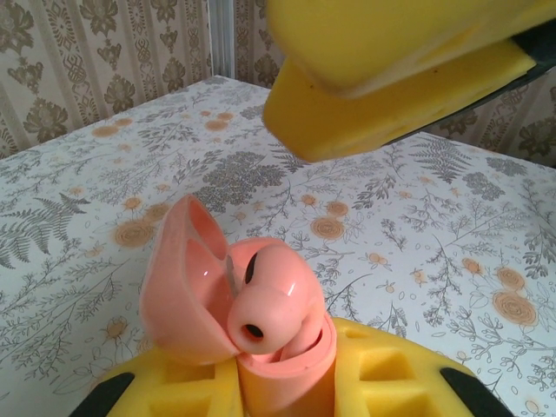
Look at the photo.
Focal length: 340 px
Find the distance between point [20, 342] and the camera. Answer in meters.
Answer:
approximately 0.272m
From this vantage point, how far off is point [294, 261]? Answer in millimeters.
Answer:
approximately 67mm
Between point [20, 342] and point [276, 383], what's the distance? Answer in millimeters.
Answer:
approximately 307mm
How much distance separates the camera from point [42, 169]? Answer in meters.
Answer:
approximately 0.462m
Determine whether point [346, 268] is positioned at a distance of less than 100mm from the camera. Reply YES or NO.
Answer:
NO
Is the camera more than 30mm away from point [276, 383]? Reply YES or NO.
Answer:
YES
